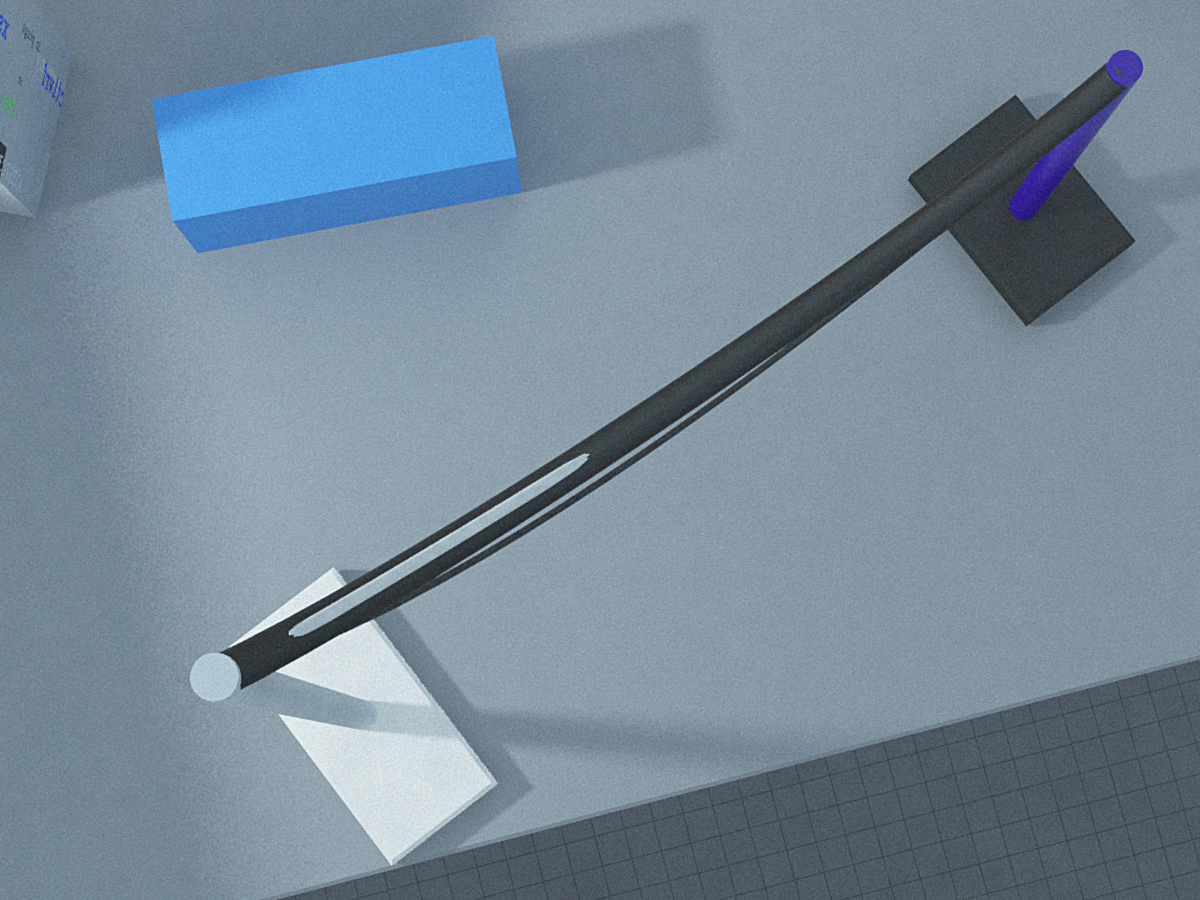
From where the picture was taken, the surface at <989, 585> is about 1146 millimetres away.
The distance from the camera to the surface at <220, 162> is 1105 millimetres.
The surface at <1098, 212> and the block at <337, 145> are 368 millimetres apart.
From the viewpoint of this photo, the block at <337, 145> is 1106 millimetres away.
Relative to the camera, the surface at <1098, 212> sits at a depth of 1155 millimetres.
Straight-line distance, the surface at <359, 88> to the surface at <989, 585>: 382 millimetres.
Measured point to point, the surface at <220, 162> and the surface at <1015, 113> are 385 millimetres apart.
